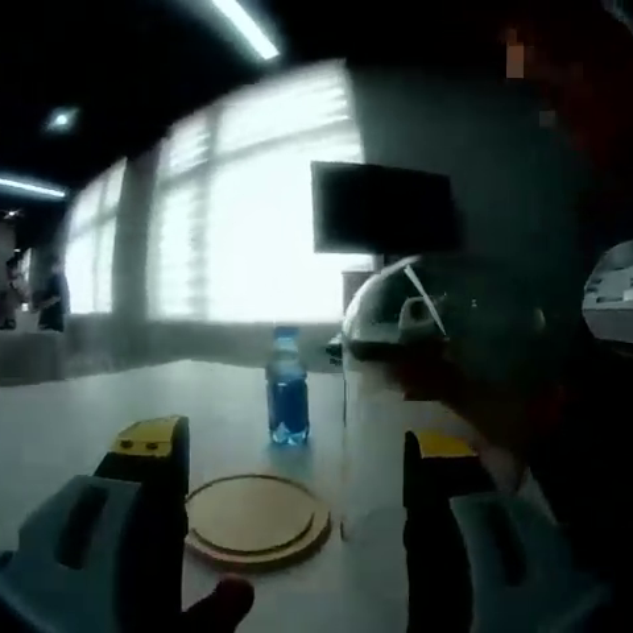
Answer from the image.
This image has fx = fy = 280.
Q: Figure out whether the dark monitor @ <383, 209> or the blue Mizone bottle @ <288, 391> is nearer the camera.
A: The blue Mizone bottle.
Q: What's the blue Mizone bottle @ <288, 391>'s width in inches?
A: 2.6 inches.
